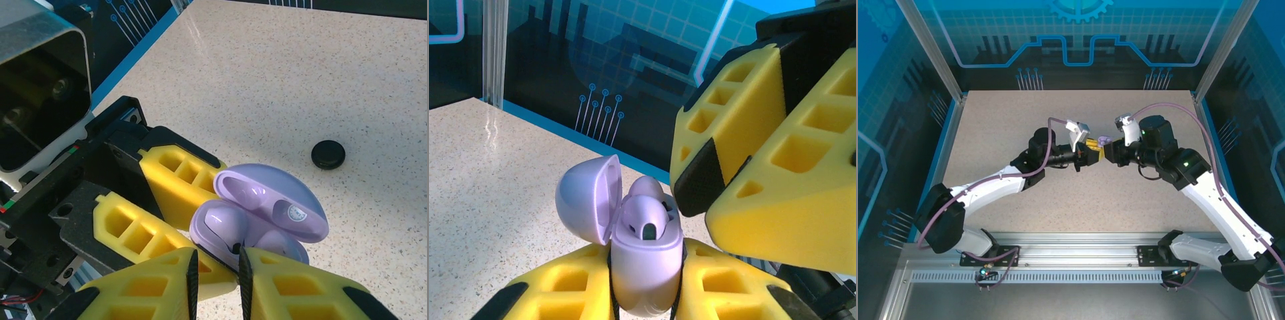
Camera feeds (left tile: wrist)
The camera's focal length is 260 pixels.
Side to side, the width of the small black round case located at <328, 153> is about 48 mm.
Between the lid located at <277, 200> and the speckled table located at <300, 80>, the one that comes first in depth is the lid.
